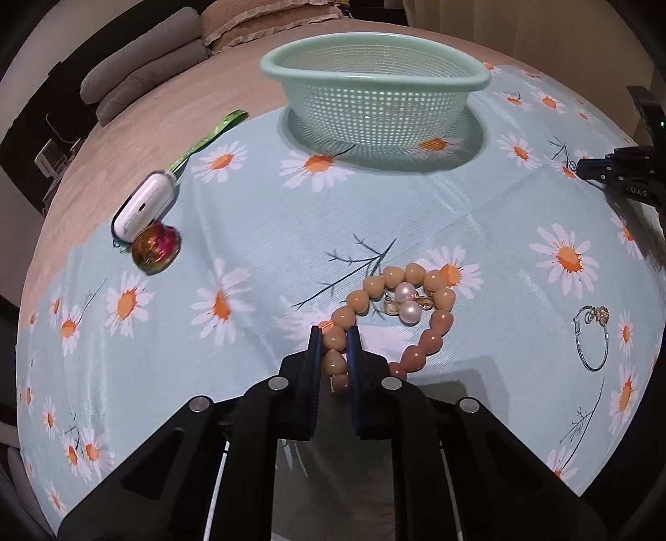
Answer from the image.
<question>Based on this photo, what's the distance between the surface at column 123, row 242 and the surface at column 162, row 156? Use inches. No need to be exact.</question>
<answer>My estimate is 6 in.</answer>
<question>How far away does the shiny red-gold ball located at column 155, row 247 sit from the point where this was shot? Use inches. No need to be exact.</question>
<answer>Estimated at 6 in.</answer>
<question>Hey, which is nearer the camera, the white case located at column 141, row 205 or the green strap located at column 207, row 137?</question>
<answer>The white case is nearer.</answer>
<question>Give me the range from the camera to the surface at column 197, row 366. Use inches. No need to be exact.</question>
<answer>The depth is 5 in.</answer>
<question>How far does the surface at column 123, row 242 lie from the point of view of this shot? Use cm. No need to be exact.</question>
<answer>Its depth is about 18 cm.</answer>
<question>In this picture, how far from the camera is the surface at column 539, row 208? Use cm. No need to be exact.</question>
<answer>About 15 cm from the camera.</answer>
